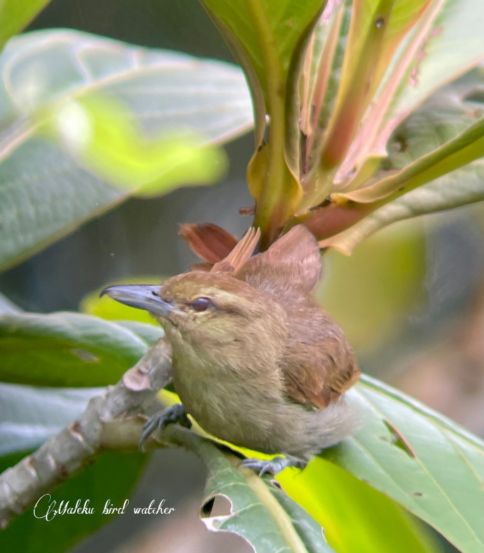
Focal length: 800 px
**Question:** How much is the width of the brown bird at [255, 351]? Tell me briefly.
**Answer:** Measured across, the brown bird at [255, 351] comes to 2.2 inches.

